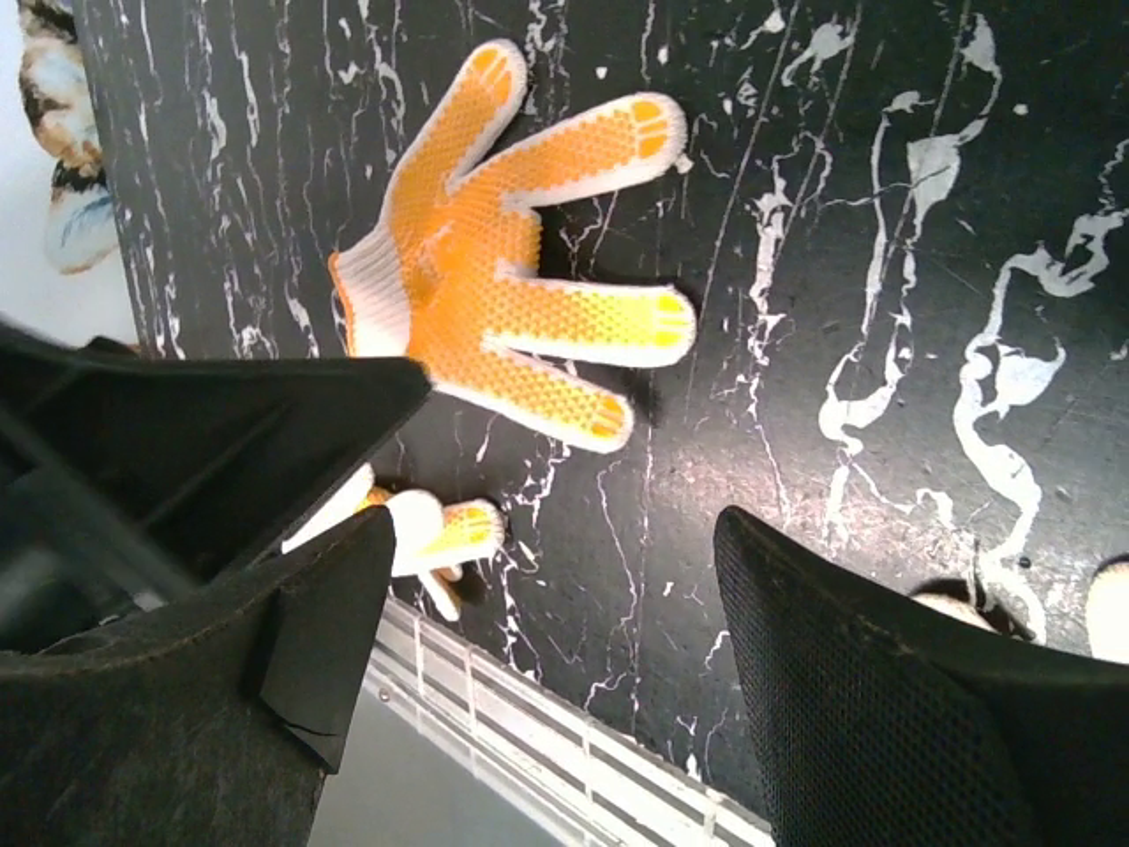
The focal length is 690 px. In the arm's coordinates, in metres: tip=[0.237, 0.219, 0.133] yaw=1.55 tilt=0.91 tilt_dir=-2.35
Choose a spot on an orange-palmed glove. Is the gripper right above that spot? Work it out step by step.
Orange-palmed glove: at (503, 283)
Going straight down, the gripper lands at: (799, 418)
Error right in the image ≈ -0.116 m
Error up in the image ≈ 0.039 m
Image right, in the arm's axes = (cos(yaw), sin(yaw)) = (cos(1.55), sin(1.55)) = (0.021, 1.000)
Image up, in the arm's axes = (-sin(yaw), cos(yaw)) = (-1.000, 0.021)
Move = error right × image right + error up × image up = -0.116 × (0.021, 1.000) + 0.039 × (-1.000, 0.021) = (-0.041, -0.115) m
Goal = tip + move = (0.237, 0.219) + (-0.041, -0.115) = (0.196, 0.104) m
Distance to move = √((-0.041)² + (-0.115)²) = 0.122 m
Lined up (within 0.02 m)? 0.122 ≥ 0.02, so no
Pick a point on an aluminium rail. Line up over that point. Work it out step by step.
Aluminium rail: at (530, 742)
Going straight down, the gripper lands at: (799, 418)
Error right in the image ≈ -0.138 m
Error up in the image ≈ -0.215 m
Image right, in the arm's axes = (cos(yaw), sin(yaw)) = (cos(1.55), sin(1.55)) = (0.021, 1.000)
Image up, in the arm's axes = (-sin(yaw), cos(yaw)) = (-1.000, 0.021)
Move = error right × image right + error up × image up = -0.138 × (0.021, 1.000) + (-0.215) × (-1.000, 0.021) = (0.212, -0.143) m
Goal = tip + move = (0.237, 0.219) + (0.212, -0.143) = (0.449, 0.076) m
Distance to move = √(0.212² + (-0.143)²) = 0.256 m
Already lined up (within 0.02 m)? 0.256 ≥ 0.02, so no
